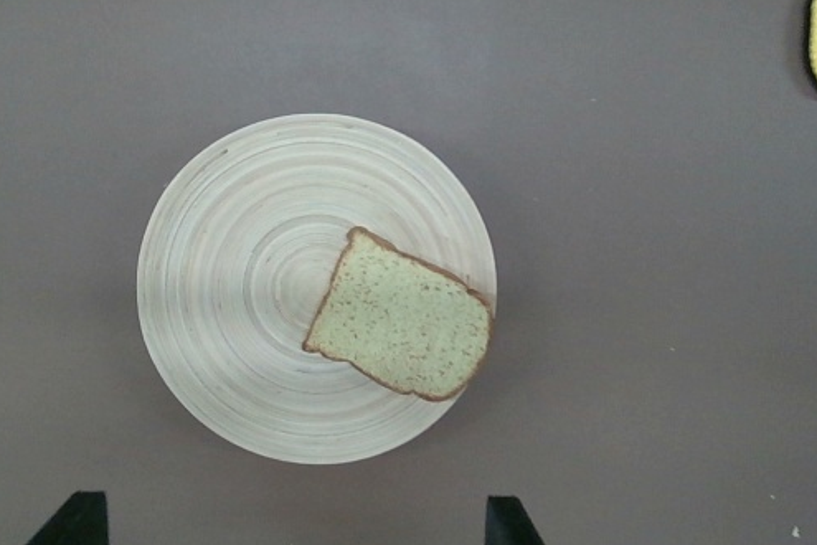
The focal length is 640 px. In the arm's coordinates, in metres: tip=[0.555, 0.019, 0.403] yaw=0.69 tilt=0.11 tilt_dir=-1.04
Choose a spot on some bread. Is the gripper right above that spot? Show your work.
Bread: pixel (398, 317)
Where the gripper would land: (335, 251)
Error right in the picture ≈ 0.052 m
Error up in the picture ≈ -0.051 m
Picture right, in the arm's axes = (cos(yaw), sin(yaw)) = (cos(0.69), sin(0.69)) = (0.771, 0.637)
Picture up, in the arm's axes = (-sin(yaw), cos(yaw)) = (-0.637, 0.771)
Move = error right × picture right + error up × picture up = 0.052 × (0.771, 0.637) + (-0.051) × (-0.637, 0.771) = (0.073, -0.006) m
New position = tip + move = (0.555, 0.019) + (0.073, -0.006) = (0.628, 0.013) m
Distance to move = √(0.073² + (-0.006)²) = 0.073 m
Lined up (within 0.02 m)? 0.073 ≥ 0.02, so no
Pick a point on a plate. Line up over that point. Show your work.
Plate: pixel (245, 235)
Where the gripper would land: (335, 251)
Error right in the picture ≈ -0.076 m
Error up in the picture ≈ 0.016 m
Picture right, in the arm's axes = (cos(yaw), sin(yaw)) = (cos(0.69), sin(0.69)) = (0.771, 0.637)
Picture up, in the arm's axes = (-sin(yaw), cos(yaw)) = (-0.637, 0.771)
Move = error right × picture right + error up × picture up = -0.076 × (0.771, 0.637) + 0.016 × (-0.637, 0.771) = (-0.069, -0.036) m
New position = tip + move = (0.555, 0.019) + (-0.069, -0.036) = (0.486, -0.017) m
Distance to move = √((-0.069)² + (-0.036)²) = 0.078 m
Already lined up (within 0.02 m)? 0.078 ≥ 0.02, so no
